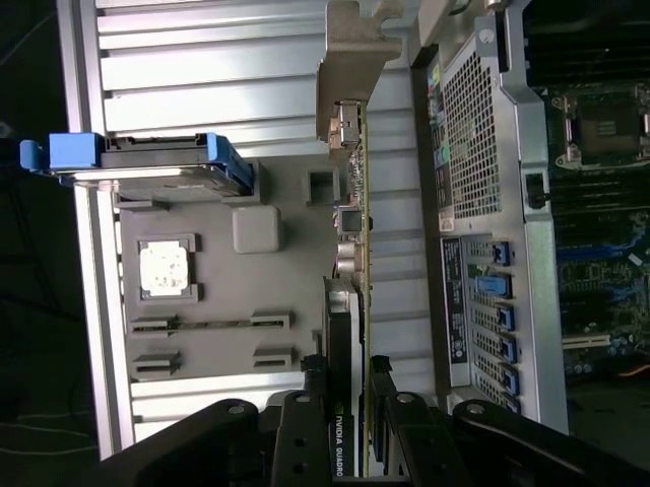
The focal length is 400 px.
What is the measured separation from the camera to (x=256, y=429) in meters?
0.10

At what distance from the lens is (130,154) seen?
235mm

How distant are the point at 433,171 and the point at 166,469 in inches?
13.52

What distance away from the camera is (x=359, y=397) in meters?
0.14

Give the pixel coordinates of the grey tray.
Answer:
[212,198]

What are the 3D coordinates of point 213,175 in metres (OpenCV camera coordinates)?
(-0.070, -0.047, 0.254)

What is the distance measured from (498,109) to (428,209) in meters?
0.14

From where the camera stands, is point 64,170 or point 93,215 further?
point 93,215

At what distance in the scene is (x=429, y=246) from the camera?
14.82 inches

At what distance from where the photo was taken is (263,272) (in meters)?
0.39

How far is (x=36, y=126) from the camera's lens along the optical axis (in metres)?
1.20

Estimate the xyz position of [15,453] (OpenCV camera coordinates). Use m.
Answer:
(-0.964, 0.641, 1.240)

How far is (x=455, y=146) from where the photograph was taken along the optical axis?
1.049 feet

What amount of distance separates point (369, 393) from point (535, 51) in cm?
37.5

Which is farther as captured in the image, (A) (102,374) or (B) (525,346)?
(A) (102,374)

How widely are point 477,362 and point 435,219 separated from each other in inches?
5.36

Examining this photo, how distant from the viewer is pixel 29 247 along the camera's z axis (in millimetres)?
1184
